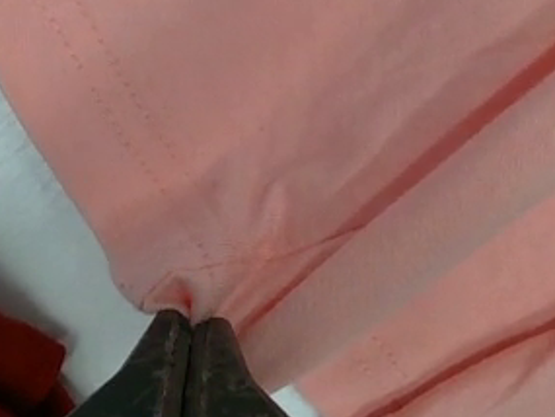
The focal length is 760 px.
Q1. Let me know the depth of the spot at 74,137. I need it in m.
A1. Around 0.171 metres

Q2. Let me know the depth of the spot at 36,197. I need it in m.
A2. Around 0.179 metres

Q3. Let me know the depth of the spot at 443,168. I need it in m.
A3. Around 0.171 metres

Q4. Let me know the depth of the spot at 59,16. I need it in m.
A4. Around 0.163 metres

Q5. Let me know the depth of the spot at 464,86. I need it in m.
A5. Around 0.167 metres

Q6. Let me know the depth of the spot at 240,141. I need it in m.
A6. Around 0.170 metres

